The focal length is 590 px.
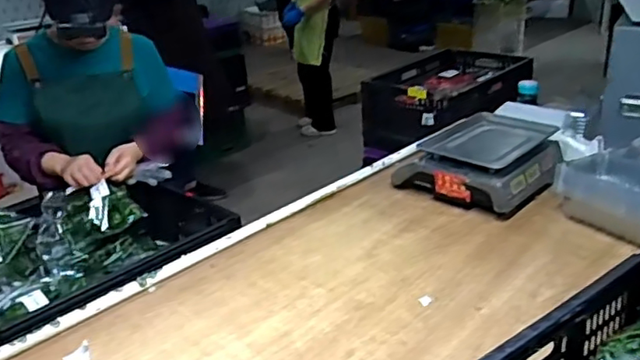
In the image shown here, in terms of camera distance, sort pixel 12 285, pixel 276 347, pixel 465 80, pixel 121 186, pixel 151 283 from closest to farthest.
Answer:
1. pixel 276 347
2. pixel 151 283
3. pixel 12 285
4. pixel 121 186
5. pixel 465 80

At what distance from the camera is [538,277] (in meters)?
1.226

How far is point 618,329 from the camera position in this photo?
805 millimetres

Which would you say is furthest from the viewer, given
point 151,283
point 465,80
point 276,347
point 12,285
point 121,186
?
point 465,80

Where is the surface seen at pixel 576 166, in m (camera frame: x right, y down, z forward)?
(0.620, -0.033, 1.426)

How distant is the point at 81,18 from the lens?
4.367ft

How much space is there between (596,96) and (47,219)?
1.843 metres

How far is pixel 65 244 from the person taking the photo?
1396mm

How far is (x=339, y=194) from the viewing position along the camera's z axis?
1.584 metres

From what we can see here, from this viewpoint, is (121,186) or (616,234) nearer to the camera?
(616,234)

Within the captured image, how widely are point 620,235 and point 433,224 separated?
0.411 metres

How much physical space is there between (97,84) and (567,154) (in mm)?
1372

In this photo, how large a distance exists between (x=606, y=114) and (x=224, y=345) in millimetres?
1610

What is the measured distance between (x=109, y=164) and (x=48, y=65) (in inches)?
11.77

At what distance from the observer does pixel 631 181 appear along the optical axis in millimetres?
1545

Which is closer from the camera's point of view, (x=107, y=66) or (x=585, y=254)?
(x=585, y=254)

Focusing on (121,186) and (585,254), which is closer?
(585,254)

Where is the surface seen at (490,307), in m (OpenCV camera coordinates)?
(0.321, 0.239, 1.108)

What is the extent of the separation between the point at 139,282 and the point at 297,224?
1.308ft

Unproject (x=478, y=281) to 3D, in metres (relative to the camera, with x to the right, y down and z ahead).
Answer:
(0.319, 0.204, 1.186)

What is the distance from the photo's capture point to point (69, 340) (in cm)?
105.5

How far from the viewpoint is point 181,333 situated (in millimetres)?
1038

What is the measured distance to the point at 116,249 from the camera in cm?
144.9
